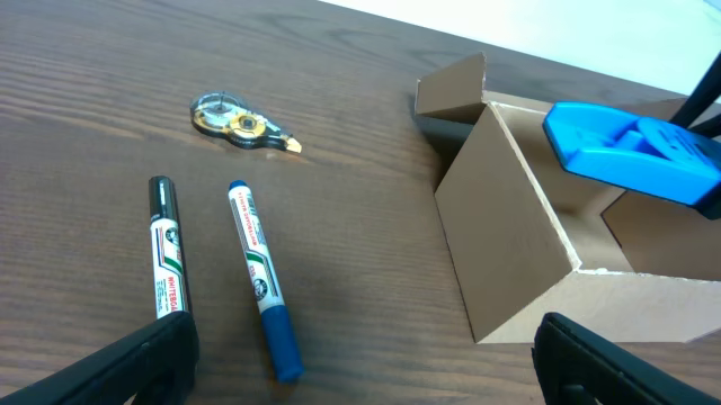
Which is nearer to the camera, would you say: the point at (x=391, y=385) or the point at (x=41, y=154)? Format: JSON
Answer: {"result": "point at (x=391, y=385)"}
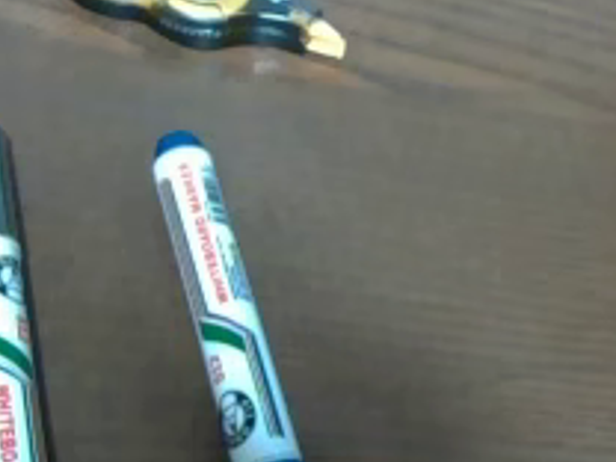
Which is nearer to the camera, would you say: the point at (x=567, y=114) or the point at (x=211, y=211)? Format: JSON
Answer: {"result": "point at (x=211, y=211)"}
